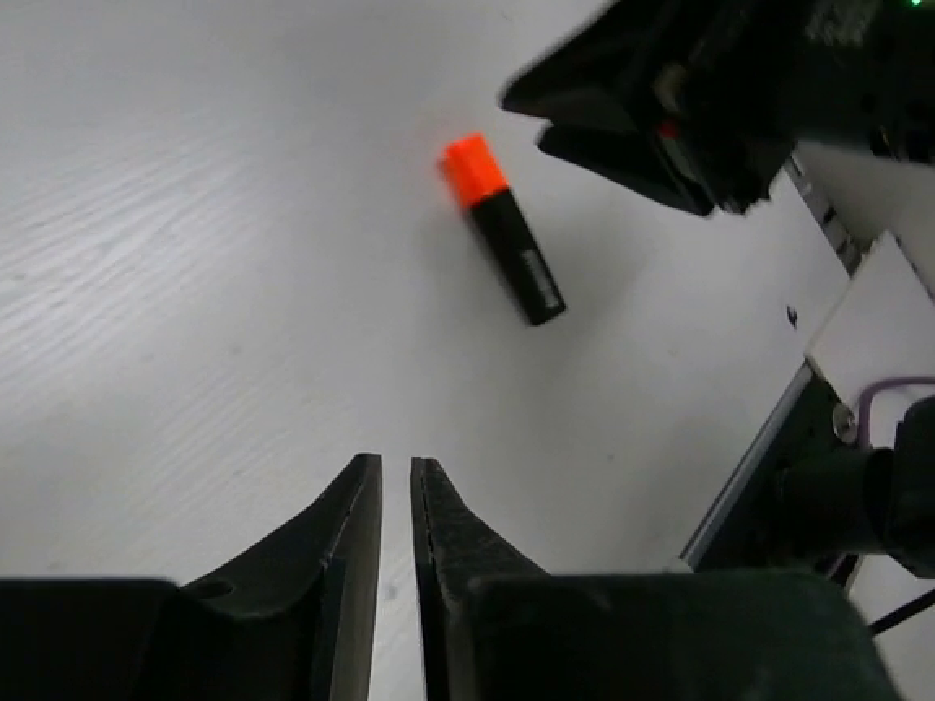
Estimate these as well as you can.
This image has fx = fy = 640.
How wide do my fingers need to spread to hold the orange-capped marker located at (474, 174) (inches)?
0.9 inches

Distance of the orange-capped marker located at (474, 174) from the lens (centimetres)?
32.6 centimetres

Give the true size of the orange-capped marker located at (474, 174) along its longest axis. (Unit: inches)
4.0 inches

